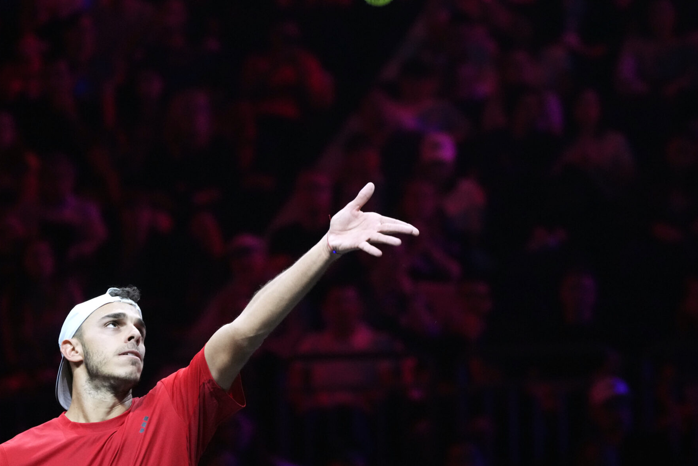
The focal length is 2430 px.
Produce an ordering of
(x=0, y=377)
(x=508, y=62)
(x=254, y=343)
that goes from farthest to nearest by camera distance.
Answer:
(x=508, y=62) > (x=0, y=377) > (x=254, y=343)

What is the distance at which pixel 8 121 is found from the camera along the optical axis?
1852cm

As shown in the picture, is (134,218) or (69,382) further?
(134,218)

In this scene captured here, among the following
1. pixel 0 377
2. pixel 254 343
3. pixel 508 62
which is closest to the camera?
pixel 254 343

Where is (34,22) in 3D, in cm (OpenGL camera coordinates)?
(-270, 181, -2087)

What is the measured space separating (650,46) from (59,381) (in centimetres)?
1070

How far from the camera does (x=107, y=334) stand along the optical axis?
8.77m

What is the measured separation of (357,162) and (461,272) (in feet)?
4.84

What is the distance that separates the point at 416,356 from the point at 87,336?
648cm

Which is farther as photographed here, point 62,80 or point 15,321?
point 62,80

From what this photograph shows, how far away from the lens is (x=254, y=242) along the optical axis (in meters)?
16.9

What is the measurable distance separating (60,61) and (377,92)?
105 inches

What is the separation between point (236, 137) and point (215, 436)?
163 inches

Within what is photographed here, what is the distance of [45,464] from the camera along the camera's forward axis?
831 cm

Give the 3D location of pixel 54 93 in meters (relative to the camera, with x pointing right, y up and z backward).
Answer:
(-2.36, 1.12, -19.48)

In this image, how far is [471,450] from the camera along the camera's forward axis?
46.3 ft

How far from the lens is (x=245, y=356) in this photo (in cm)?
833

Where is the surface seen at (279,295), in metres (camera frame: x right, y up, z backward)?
(-0.23, -0.21, -8.05)

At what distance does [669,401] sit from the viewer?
14688 mm

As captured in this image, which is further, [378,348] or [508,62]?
[508,62]

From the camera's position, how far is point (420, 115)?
19.0 m

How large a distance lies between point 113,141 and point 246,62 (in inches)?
54.2

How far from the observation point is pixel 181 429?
27.9ft
